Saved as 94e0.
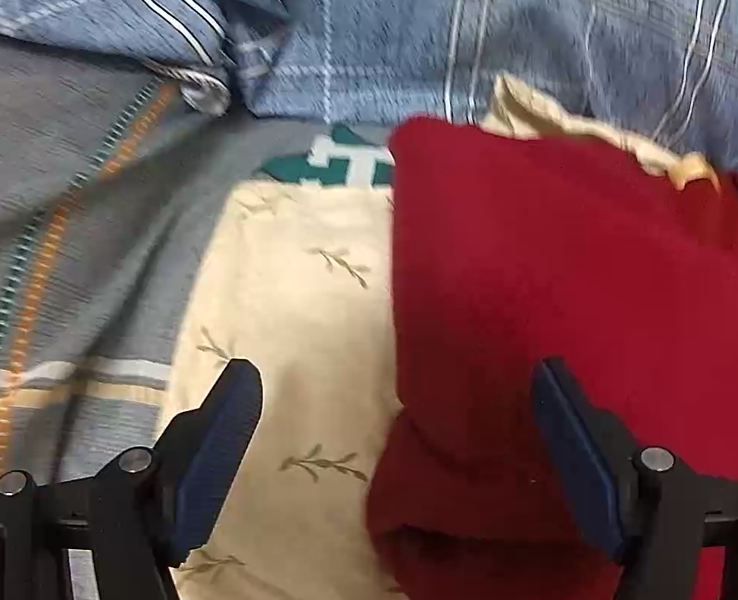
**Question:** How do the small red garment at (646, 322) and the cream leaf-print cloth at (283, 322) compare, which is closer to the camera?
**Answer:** the small red garment

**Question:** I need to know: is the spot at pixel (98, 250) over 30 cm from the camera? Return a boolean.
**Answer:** false

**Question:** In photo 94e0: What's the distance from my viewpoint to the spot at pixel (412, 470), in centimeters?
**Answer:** 12.6 cm

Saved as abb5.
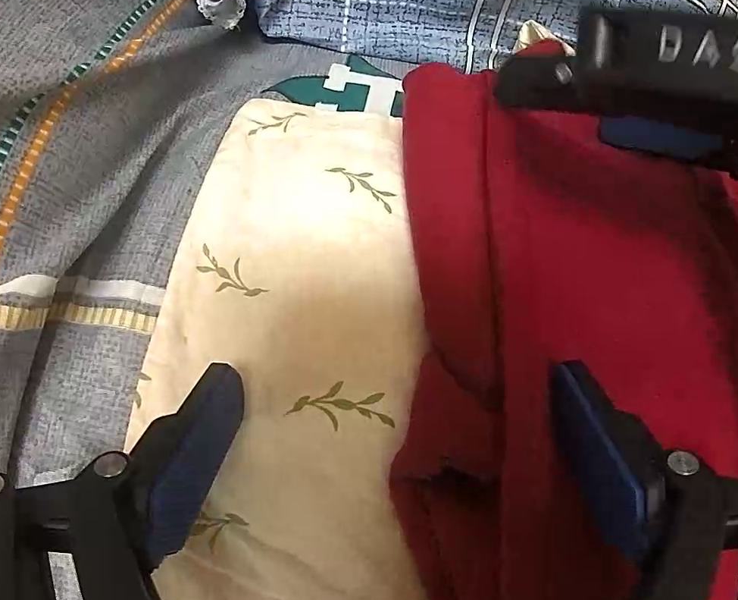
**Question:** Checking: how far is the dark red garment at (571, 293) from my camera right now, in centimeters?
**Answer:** 12.3 cm

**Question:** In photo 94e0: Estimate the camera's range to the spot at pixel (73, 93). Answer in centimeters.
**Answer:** 14.7 cm

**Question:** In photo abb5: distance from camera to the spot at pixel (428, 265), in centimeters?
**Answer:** 13.6 cm

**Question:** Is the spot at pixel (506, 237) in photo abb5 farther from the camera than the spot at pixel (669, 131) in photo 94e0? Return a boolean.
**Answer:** false

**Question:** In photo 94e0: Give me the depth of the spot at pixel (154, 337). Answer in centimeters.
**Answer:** 16.3 cm

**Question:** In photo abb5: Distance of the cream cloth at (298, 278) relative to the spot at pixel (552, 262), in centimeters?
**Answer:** 7.5 cm

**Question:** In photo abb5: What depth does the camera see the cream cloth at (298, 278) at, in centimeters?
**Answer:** 13.8 cm

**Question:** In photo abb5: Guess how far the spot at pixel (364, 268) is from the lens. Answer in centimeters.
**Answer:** 14.0 cm

